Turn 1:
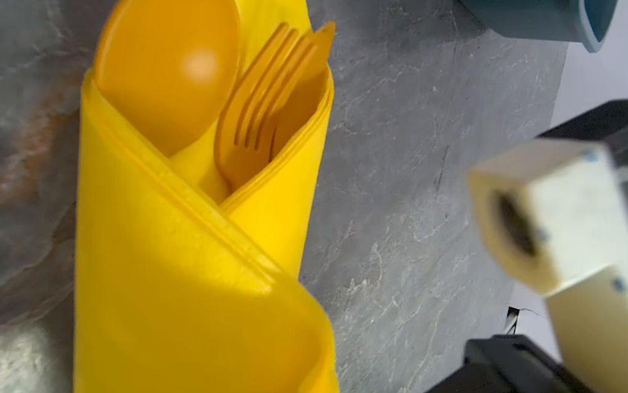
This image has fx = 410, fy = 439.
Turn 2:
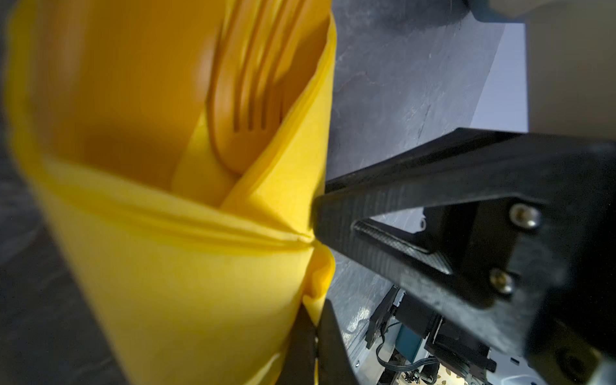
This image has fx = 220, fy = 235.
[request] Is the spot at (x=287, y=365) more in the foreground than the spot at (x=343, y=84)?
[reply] Yes
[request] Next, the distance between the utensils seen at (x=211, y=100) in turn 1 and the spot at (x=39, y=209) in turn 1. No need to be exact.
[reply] It comes to 0.05 meters.
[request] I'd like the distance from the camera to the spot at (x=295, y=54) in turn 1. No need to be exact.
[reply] Approximately 0.13 meters.
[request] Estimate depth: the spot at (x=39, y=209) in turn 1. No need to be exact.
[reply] I'd say 0.10 meters.
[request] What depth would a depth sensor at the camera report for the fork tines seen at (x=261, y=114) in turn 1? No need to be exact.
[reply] 0.13 meters.
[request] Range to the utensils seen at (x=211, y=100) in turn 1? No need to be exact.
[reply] It's roughly 0.11 meters from the lens.
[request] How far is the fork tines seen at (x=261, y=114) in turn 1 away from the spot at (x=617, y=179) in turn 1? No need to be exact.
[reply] About 0.09 meters apart.
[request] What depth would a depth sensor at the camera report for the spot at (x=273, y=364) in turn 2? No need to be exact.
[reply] It's about 0.08 meters away.
